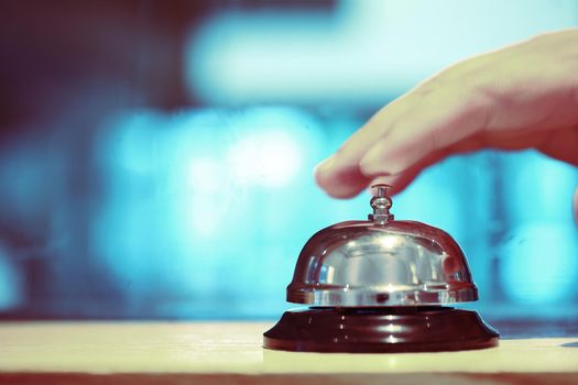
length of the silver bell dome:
6.2 centimeters.
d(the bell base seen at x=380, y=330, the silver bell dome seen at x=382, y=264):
2.6 centimeters.
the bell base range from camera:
47.7 centimeters.
